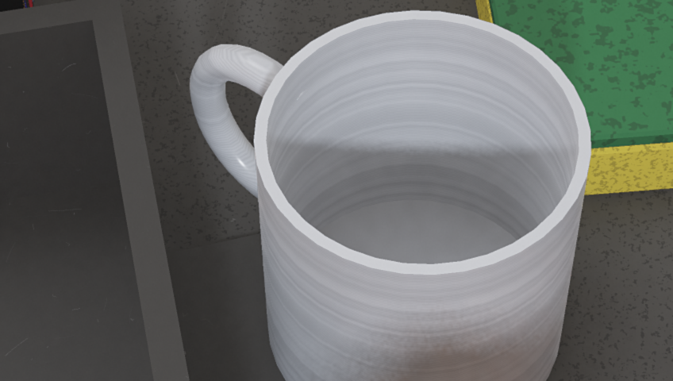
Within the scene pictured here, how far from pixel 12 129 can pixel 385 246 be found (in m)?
0.113

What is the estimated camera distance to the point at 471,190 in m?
0.533

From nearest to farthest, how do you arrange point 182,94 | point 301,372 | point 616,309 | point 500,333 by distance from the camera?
1. point 500,333
2. point 301,372
3. point 616,309
4. point 182,94

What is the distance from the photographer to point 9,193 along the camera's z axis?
0.546 metres

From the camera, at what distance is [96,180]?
1.802 feet

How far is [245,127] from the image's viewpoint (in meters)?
0.567

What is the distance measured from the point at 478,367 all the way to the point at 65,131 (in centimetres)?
14.4

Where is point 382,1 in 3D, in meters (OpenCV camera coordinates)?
(0.015, -0.062, 0.598)

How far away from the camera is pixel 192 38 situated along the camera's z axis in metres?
0.590

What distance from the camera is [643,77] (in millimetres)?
539

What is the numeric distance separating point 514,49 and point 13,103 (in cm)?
14.3

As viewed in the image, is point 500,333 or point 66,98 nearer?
point 500,333

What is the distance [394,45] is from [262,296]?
89 millimetres

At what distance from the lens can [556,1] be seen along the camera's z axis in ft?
1.830

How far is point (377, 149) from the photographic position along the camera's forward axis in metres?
0.521

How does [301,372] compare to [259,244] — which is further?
[259,244]

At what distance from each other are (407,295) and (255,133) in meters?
0.057

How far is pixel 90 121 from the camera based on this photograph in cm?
52.7

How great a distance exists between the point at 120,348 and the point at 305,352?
0.063m

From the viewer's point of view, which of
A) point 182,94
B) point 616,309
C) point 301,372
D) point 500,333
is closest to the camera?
point 500,333

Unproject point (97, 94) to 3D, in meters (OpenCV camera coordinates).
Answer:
(-0.068, -0.027, 0.518)

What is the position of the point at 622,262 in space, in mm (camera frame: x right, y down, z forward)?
(84, 21, 535)
